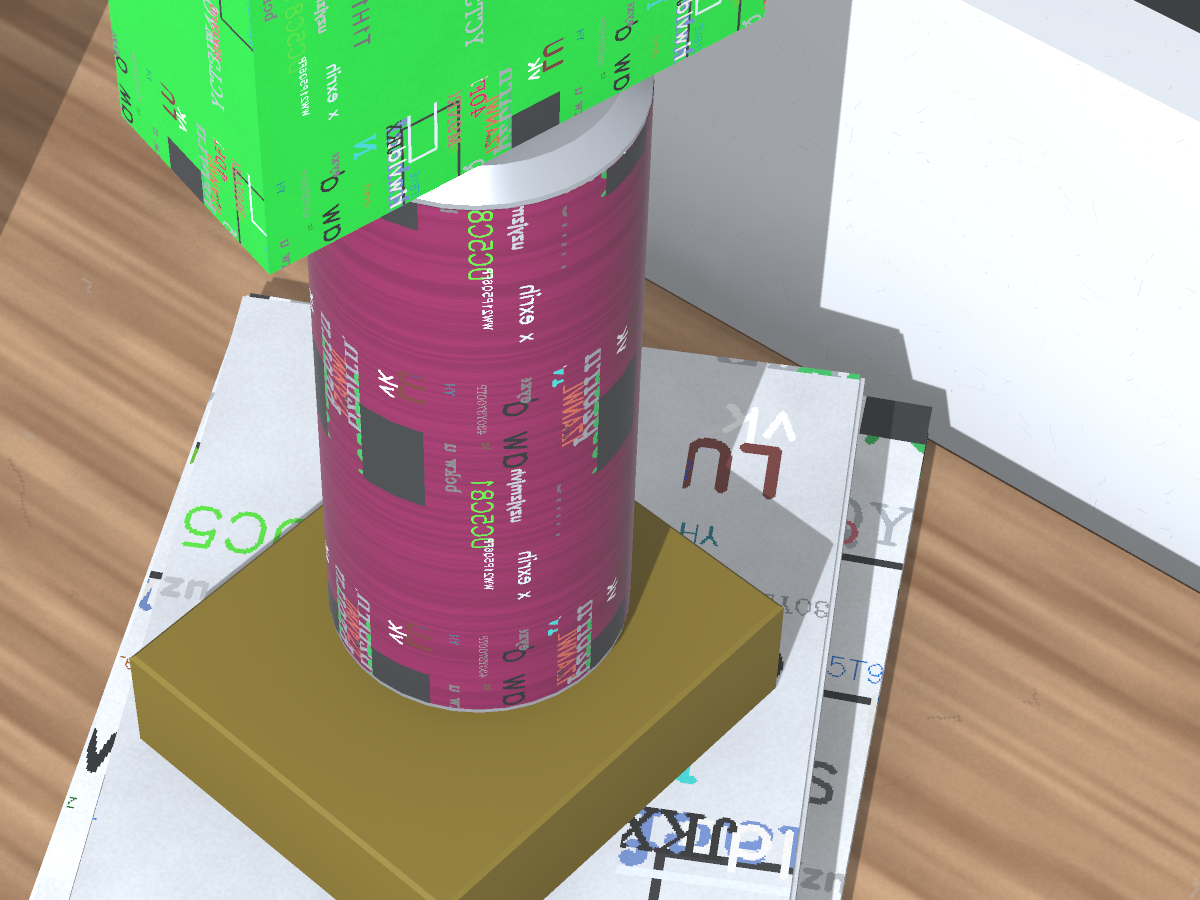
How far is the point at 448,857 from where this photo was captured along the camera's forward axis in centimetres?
59.1

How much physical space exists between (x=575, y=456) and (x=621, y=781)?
0.256 feet

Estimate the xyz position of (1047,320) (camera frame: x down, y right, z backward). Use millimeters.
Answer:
(-26, 89, -703)

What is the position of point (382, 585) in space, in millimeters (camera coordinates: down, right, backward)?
(22, -36, -585)

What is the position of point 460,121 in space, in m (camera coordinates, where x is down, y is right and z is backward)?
(-0.046, -0.020, -0.496)

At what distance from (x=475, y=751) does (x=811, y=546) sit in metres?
0.094

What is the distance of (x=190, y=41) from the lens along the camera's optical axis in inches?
18.70

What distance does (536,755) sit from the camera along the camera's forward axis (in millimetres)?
604

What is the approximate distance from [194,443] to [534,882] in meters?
0.148

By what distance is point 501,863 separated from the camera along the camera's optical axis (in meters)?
0.592

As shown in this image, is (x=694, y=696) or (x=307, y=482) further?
(x=307, y=482)

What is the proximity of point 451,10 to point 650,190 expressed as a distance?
0.281 metres

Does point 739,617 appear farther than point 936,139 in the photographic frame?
No

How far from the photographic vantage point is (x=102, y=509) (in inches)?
28.06

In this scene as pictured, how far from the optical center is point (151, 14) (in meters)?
0.482

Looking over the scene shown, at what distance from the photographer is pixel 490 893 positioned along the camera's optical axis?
0.596m

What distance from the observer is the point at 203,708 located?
23.98 inches

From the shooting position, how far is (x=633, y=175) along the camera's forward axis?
52.3 cm

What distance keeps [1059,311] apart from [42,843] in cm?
22.3

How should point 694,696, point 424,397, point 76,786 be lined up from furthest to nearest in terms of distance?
point 76,786 > point 694,696 > point 424,397

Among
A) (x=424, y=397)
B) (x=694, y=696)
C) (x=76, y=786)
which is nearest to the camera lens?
(x=424, y=397)

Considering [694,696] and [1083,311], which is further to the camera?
[1083,311]

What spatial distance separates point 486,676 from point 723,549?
84mm
